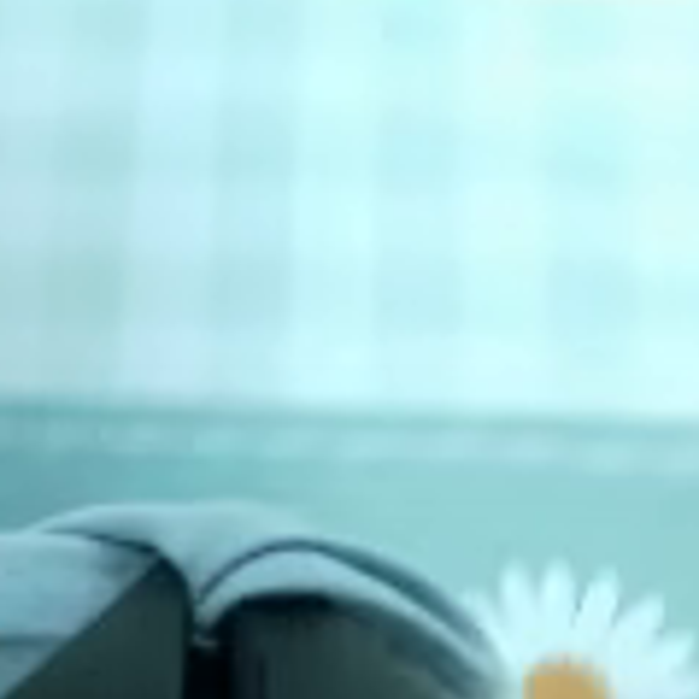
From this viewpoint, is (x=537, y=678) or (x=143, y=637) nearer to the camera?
(x=143, y=637)

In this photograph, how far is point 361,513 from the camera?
60.8cm

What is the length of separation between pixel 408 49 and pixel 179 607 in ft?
1.82

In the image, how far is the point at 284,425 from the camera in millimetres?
623

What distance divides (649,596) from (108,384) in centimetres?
25.9

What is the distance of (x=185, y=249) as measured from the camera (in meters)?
0.65

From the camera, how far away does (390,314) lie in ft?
2.11

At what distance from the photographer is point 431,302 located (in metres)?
0.65

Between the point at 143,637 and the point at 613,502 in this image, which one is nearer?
the point at 143,637

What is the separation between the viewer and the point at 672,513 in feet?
2.00

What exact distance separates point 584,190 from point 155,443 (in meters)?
0.24

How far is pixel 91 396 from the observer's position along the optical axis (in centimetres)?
62.7

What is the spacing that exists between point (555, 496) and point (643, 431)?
0.166 feet

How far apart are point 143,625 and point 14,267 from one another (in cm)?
51.3

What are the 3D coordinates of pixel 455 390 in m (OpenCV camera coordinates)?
(0.048, 0.019, 0.630)

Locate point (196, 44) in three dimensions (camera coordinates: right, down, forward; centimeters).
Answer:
(-7.8, -15.7, 68.6)

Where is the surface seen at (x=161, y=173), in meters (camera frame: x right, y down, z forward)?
(-0.094, -0.088, 0.668)

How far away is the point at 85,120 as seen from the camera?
675mm

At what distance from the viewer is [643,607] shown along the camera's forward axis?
0.60 m

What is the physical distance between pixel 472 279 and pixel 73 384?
19.6cm
